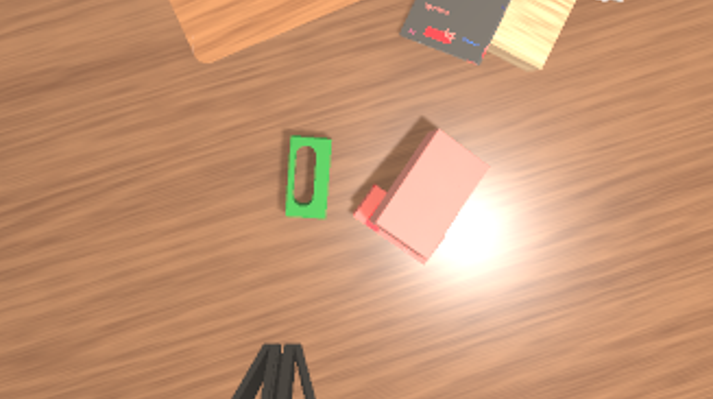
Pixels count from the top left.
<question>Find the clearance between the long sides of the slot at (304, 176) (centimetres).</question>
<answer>1.7 centimeters</answer>
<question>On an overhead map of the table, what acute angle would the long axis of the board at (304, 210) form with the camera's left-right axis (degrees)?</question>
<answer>85°</answer>
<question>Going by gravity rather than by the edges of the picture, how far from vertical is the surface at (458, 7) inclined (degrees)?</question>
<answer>56°</answer>
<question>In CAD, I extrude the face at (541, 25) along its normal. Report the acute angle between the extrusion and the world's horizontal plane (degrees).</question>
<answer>90°</answer>
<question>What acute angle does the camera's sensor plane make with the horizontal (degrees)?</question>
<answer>10°</answer>
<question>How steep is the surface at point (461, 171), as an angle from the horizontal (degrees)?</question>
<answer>10°</answer>
